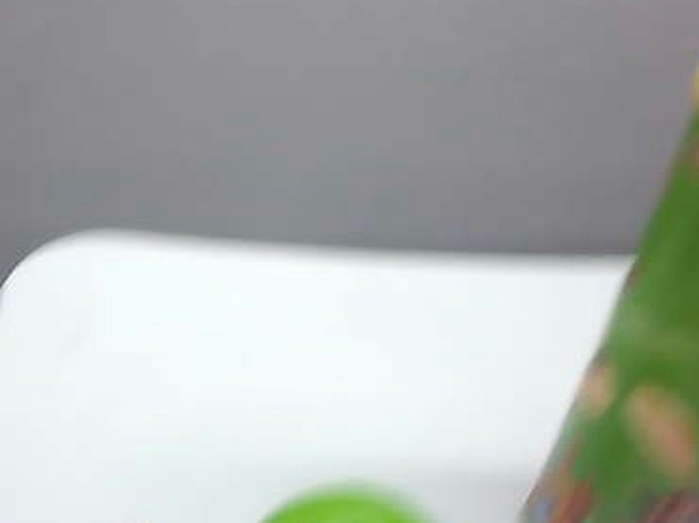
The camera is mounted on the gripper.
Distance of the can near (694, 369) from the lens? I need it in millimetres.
~273 mm.
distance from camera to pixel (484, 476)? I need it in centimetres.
~38.6 cm.
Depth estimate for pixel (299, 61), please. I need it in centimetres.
~77.9 cm.
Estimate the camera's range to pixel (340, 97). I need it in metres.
~0.809 m.
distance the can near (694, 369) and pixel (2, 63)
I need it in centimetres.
~65.4 cm.
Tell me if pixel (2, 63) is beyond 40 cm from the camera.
Yep.
